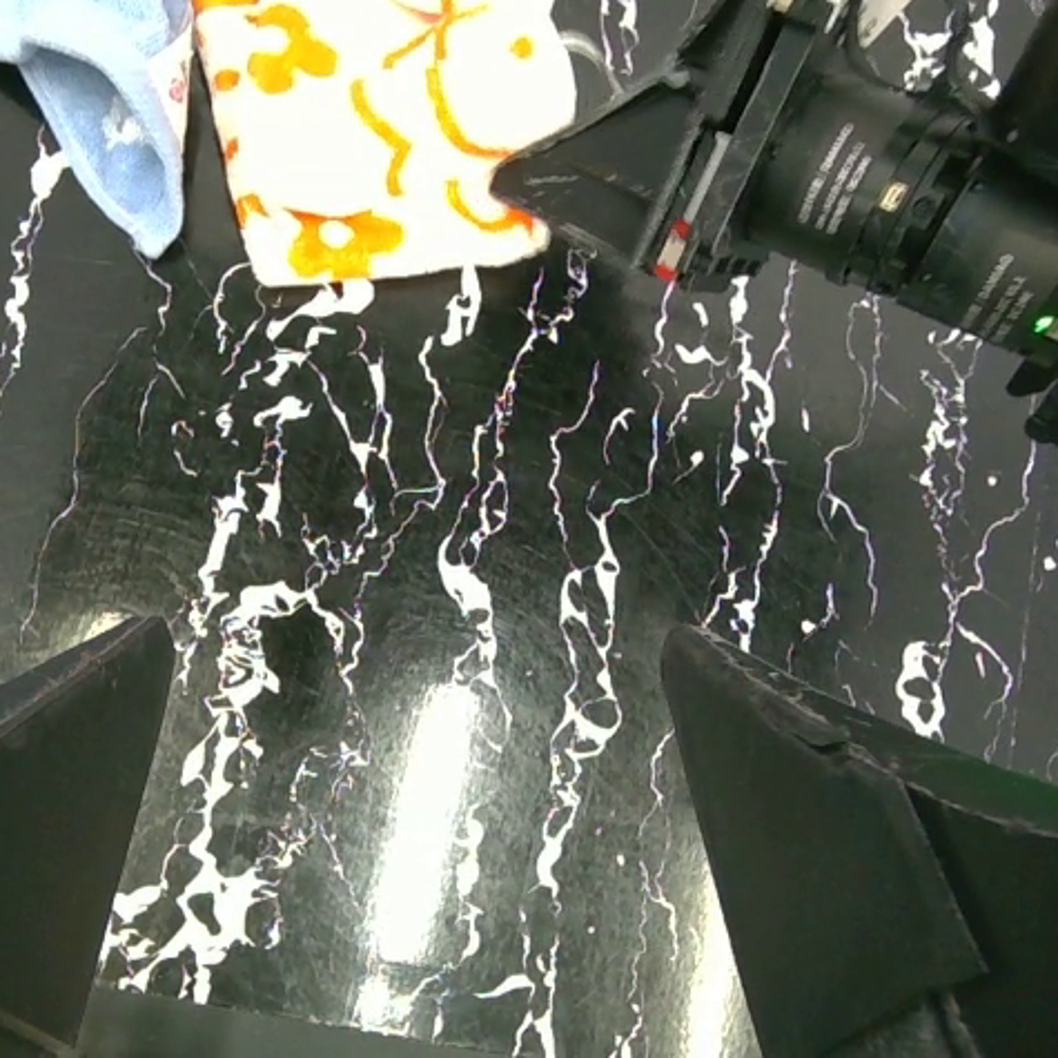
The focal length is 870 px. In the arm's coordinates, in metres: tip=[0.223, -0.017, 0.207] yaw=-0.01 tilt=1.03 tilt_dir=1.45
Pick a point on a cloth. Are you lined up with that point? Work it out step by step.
Cloth: at (368, 105)
Going straight down, the gripper lands at: (326, 654)
Gap right in the picture ≈ 0.007 m
Gap up in the picture ≈ 0.219 m
Picture right, in the arm's axes = (cos(yaw), sin(yaw)) = (cos(-0.01), sin(-0.01)) = (1.000, -0.010)
Picture up, in the arm's axes = (-sin(yaw), cos(yaw)) = (0.010, 1.000)
Move = gap right · picture right + gap up · picture up = 0.007 · (1.000, -0.010) + 0.219 · (0.010, 1.000) = (0.009, 0.219) m
Goal = tip + move = (0.223, -0.017) + (0.009, 0.219) = (0.232, 0.202) m
Length of the move = √(0.009² + 0.219²) = 0.219 m
Lined up (within 0.02 m)? 0.219 ≥ 0.02, so no
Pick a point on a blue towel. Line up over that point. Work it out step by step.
Blue towel: at (101, 54)
Going straight down, the gripper lands at: (326, 654)
Gap right in the picture ≈ -0.091 m
Gap up in the picture ≈ 0.208 m
Picture right, in the arm's axes = (cos(yaw), sin(yaw)) = (cos(-0.01), sin(-0.01)) = (1.000, -0.010)
Picture up, in the arm's axes = (-sin(yaw), cos(yaw)) = (0.010, 1.000)
Move = gap right · picture right + gap up · picture up = -0.091 · (1.000, -0.010) + 0.208 · (0.010, 1.000) = (-0.089, 0.209) m
Goal = tip + move = (0.223, -0.017) + (-0.089, 0.209) = (0.134, 0.192) m
Length of the move = √((-0.089)² + 0.209²) = 0.227 m
Already lined up (within 0.02 m)? 0.227 ≥ 0.02, so no
